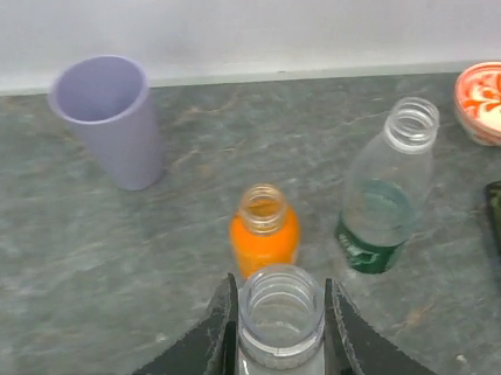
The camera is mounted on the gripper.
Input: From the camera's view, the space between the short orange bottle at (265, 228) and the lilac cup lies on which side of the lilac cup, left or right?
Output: right
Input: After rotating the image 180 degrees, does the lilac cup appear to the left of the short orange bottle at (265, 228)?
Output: no
